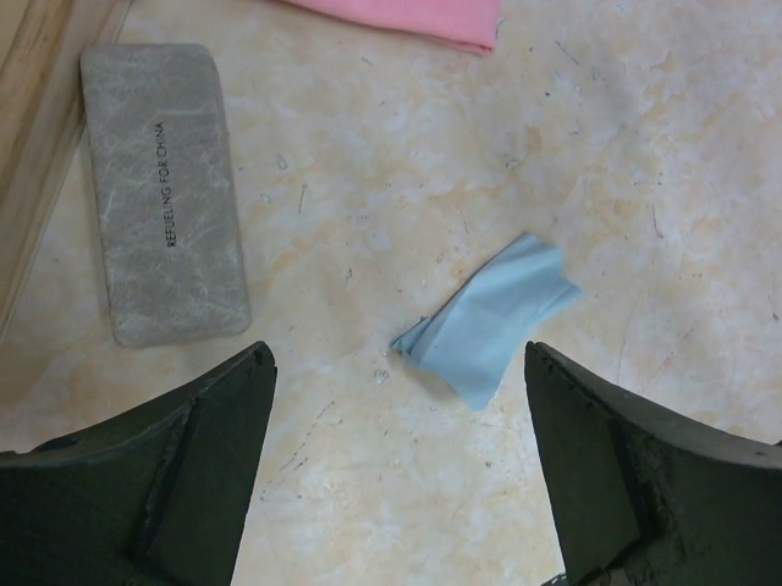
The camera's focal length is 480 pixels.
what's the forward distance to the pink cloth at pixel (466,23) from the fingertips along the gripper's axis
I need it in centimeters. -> 25.8 cm
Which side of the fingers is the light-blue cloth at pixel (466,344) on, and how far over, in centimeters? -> 4.1 cm right
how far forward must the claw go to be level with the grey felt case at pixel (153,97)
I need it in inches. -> 6.1 in
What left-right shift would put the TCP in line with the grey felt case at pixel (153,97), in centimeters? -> 13.0 cm left
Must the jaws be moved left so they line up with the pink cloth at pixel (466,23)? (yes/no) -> no
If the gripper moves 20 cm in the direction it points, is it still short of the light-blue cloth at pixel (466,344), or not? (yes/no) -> no
